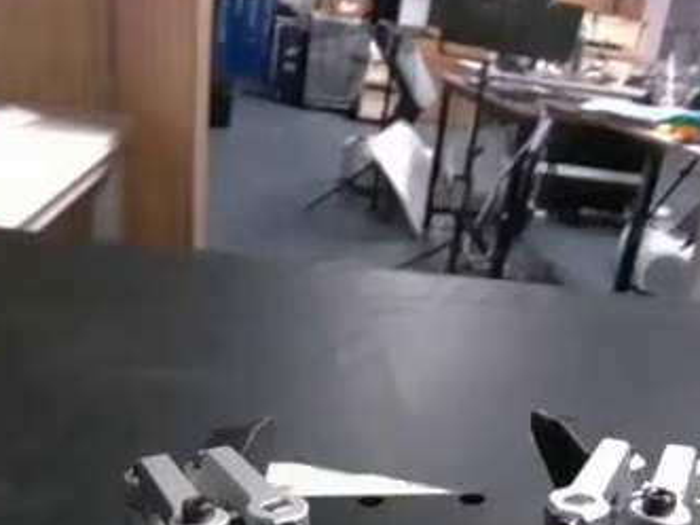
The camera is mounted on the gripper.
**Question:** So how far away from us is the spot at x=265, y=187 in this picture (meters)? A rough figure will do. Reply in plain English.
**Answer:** The spot at x=265, y=187 sits about 3.9 meters away.

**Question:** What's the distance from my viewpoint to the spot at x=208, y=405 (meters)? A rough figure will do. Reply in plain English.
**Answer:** About 0.4 meters from the camera.

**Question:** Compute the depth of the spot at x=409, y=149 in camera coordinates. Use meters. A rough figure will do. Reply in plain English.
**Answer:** 3.5 meters from the camera.

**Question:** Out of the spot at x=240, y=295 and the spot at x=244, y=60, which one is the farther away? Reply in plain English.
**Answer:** I'd go with the spot at x=244, y=60.

